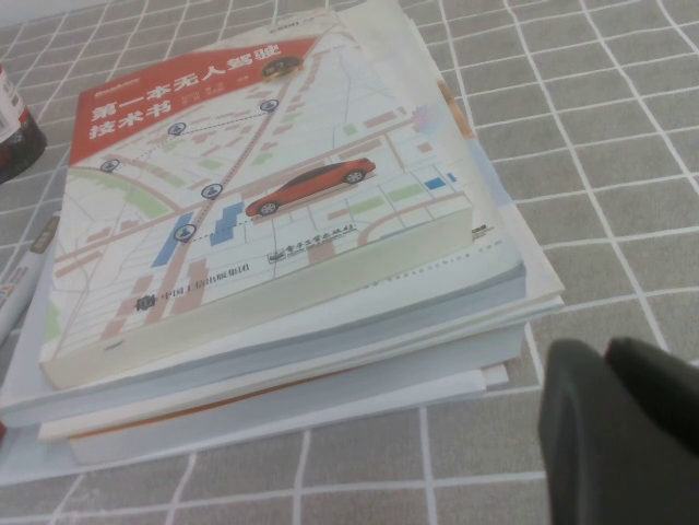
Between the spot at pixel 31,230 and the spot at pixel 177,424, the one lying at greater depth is the spot at pixel 31,230.
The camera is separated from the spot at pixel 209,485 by 10.4 inches.
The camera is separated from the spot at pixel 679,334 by 10.4 inches.
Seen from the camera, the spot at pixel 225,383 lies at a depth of 10.0 inches.
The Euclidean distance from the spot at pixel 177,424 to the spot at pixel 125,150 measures 6.9 inches.
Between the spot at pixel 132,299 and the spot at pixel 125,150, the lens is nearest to the spot at pixel 132,299.
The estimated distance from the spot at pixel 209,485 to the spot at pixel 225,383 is 1.7 inches.
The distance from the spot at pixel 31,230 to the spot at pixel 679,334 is 14.7 inches.
